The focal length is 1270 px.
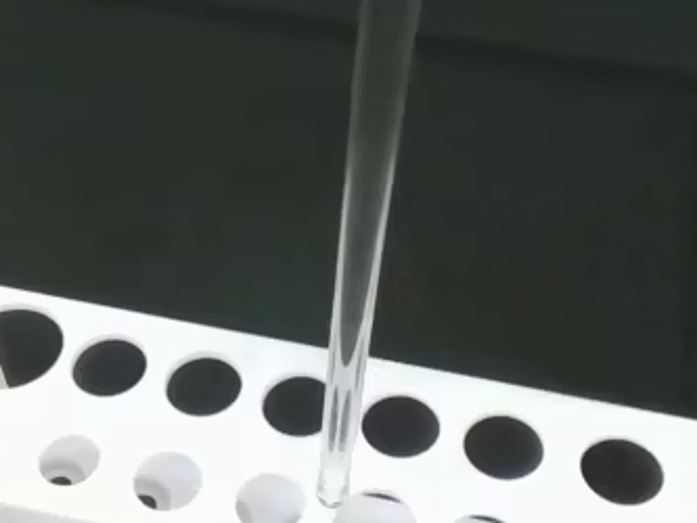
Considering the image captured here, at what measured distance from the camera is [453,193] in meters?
0.541

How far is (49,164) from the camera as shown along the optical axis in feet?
1.796

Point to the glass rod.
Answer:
(371, 160)

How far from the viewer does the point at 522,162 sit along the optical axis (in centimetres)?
55.3

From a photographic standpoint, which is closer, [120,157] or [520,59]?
[120,157]

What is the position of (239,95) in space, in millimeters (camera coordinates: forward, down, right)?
(577, -75, -49)

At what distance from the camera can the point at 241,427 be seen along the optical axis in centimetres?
35.5

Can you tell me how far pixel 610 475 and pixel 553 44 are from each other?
0.753 feet

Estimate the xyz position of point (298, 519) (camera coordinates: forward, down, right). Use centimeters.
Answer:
(35.7, 7.3, -1.4)

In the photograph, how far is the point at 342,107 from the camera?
574mm

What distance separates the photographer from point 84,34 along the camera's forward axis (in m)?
0.602

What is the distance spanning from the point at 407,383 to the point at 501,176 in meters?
0.199

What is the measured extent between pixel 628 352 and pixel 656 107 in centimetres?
13.7

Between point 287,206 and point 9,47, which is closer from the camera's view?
point 287,206

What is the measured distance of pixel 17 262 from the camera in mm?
511

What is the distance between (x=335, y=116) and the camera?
570 mm

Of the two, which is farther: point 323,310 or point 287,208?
point 287,208

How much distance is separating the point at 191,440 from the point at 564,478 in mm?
102
